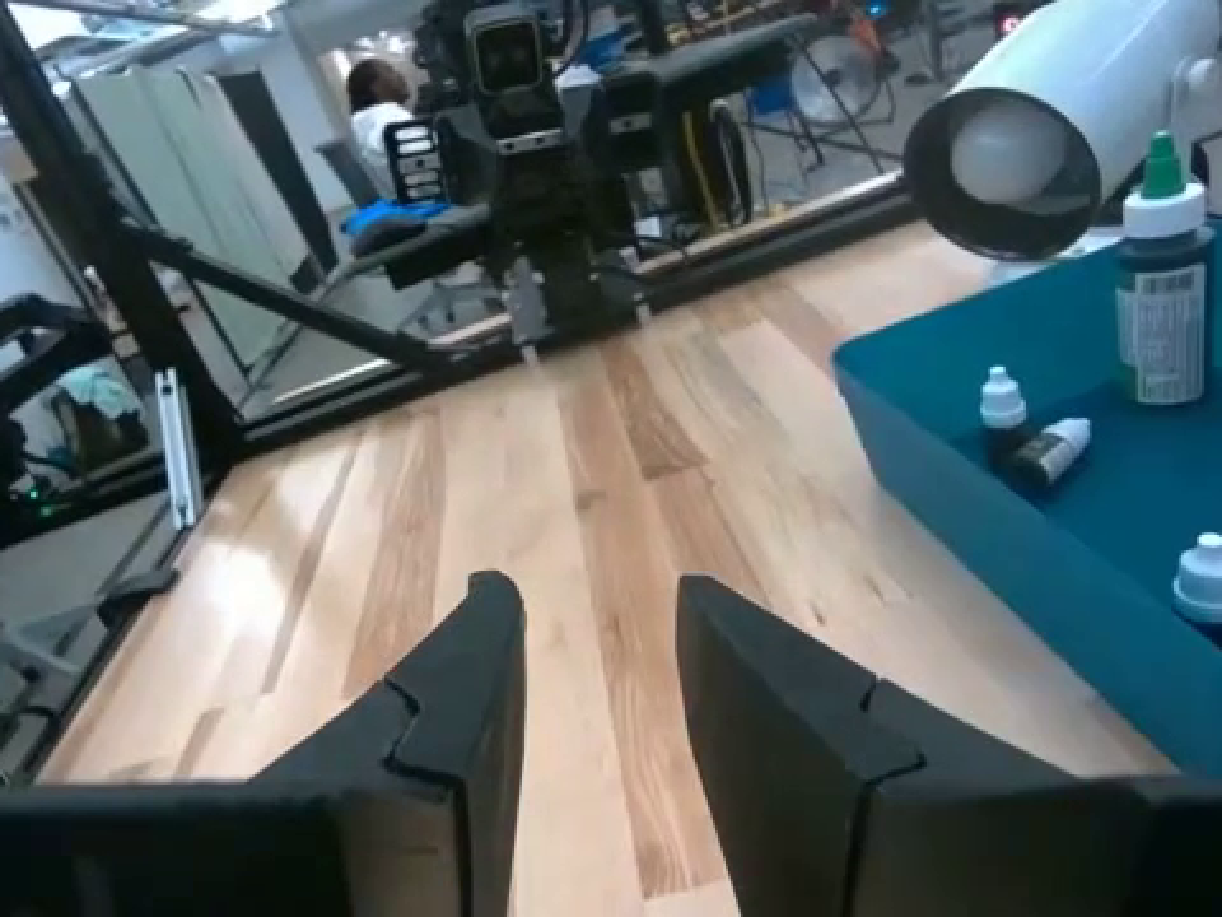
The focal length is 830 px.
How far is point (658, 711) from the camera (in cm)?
33.2
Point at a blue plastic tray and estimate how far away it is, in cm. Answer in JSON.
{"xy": [1190, 472], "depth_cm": 34.4}
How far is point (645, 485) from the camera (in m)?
0.491
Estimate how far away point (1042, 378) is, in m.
0.417
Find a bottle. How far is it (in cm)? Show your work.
Location: (1167, 250)
Edges: (1165, 133), (1165, 403)
Size in pixels = 403 - 133 = 270 px
True size: about 12.1 cm
Depth = focal length * true size / size in pixels = 830 * 12.1 / 270 = 37.2 cm
